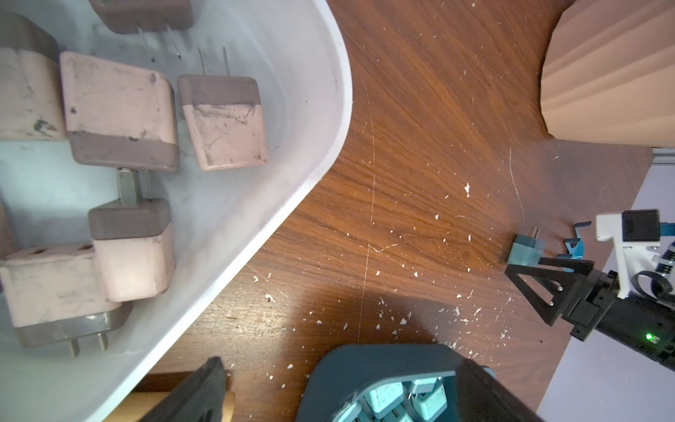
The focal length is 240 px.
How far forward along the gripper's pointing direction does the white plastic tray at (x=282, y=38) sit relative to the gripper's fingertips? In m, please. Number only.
0.113
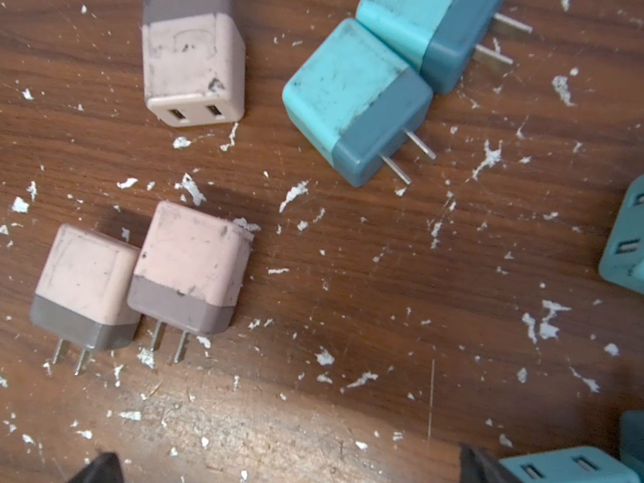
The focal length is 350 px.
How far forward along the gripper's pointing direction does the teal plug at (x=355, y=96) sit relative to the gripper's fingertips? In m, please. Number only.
0.086
